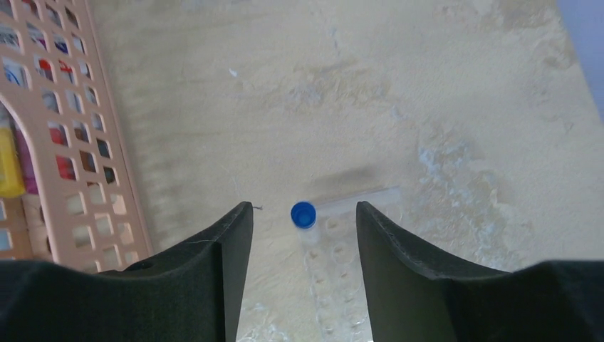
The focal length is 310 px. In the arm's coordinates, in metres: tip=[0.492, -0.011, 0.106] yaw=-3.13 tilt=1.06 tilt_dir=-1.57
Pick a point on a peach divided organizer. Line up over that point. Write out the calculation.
Peach divided organizer: pixel (72, 224)
Where the gripper would land: (303, 215)
Error right in the image ~ -0.122 m
Error up in the image ~ -0.009 m
Image right, in the arm's axes = (cos(yaw), sin(yaw)) = (cos(-3.13), sin(-3.13)) = (-1.000, -0.012)
Image up, in the arm's axes = (-sin(yaw), cos(yaw)) = (0.012, -1.000)
Move = error right * image right + error up * image up = -0.122 * (-1.000, -0.012) + (-0.009) * (0.012, -1.000) = (0.122, 0.010) m
Target = tip + move = (0.492, -0.011) + (0.122, 0.010) = (0.614, -0.001) m
Length of the move = sqrt(0.122**2 + 0.010**2) = 0.122 m
Already lined up (within 0.02 m)? 0.122 >= 0.02, so no
